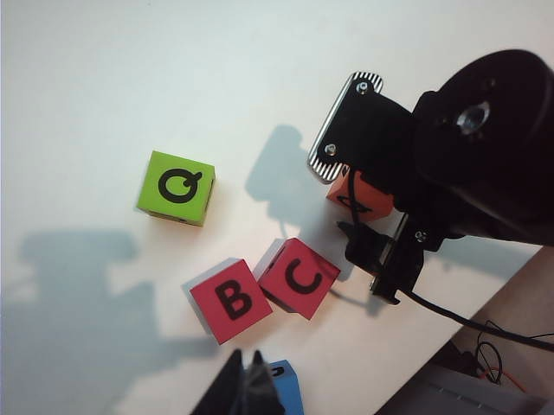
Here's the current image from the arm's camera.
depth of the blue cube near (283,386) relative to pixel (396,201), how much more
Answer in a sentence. Seen from the camera, the blue cube near (283,386) lies further off than pixel (396,201) by about 5.7 centimeters.
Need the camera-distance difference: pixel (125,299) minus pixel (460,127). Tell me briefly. The range offset of pixel (125,299) beyond pixel (460,127) is 18.9 centimeters.
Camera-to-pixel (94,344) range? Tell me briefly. Pixel (94,344) sits 34.8 centimeters from the camera.
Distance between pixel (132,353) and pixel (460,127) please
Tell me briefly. The distance from pixel (132,353) to pixel (460,127) is 32.3 centimeters.
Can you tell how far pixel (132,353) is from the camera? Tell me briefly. The camera is separated from pixel (132,353) by 35.1 centimeters.
